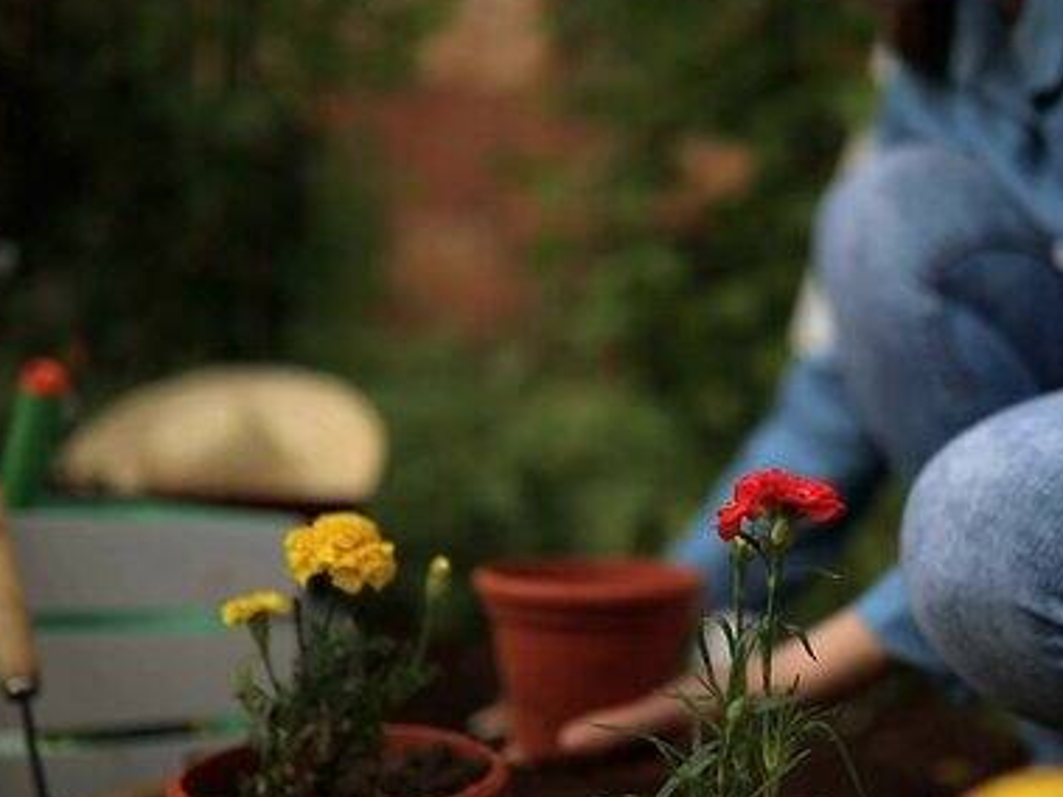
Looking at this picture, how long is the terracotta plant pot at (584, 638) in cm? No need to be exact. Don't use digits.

fifteen centimetres

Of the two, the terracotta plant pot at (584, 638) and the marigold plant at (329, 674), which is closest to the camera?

the marigold plant

